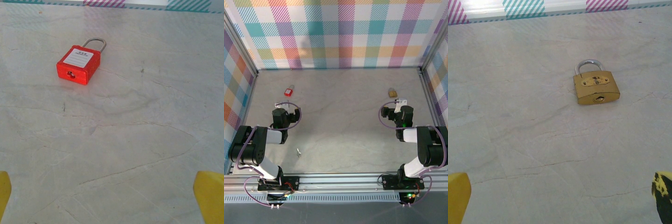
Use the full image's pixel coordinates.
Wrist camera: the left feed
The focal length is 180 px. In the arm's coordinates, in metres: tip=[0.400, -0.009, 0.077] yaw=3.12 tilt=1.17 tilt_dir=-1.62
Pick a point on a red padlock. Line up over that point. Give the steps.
Red padlock: at (78, 64)
Spot straight below the gripper: (98, 210)
Error right in the image ≈ -0.023 m
Error up in the image ≈ 0.147 m
Image right, in the arm's axes = (cos(yaw), sin(yaw)) = (cos(3.12), sin(3.12)) = (-1.000, 0.022)
Image up, in the arm's axes = (-sin(yaw), cos(yaw)) = (-0.022, -1.000)
Move = error right × image right + error up × image up = -0.023 × (-1.000, 0.022) + 0.147 × (-0.022, -1.000) = (0.020, -0.148) m
Goal = tip + move = (0.400, -0.009) + (0.020, -0.148) = (0.420, -0.157) m
Length of the move = √(0.020² + (-0.148)²) = 0.149 m
Lined up already (within 0.02 m)? 0.149 ≥ 0.02, so no
